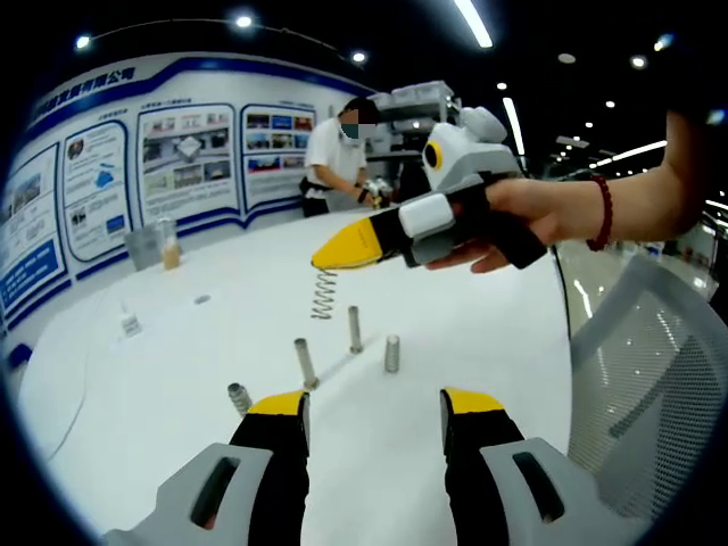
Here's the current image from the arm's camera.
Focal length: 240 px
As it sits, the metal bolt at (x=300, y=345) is 0.057 metres tall.
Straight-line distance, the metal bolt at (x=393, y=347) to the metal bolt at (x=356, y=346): 0.043 metres.
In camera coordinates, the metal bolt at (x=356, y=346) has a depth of 0.274 metres.
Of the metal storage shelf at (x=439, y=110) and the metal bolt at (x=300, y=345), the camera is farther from the metal storage shelf.
